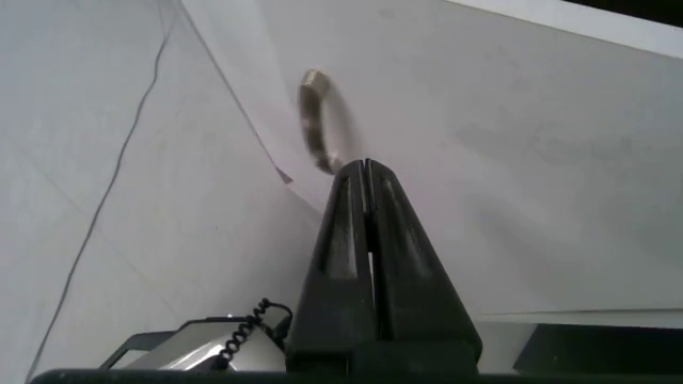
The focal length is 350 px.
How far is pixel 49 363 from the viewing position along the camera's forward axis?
87.2 centimetres

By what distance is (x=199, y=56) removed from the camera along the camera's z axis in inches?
43.26

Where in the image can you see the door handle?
(317, 120)

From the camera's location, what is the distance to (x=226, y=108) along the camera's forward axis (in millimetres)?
1027

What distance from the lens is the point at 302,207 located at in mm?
915
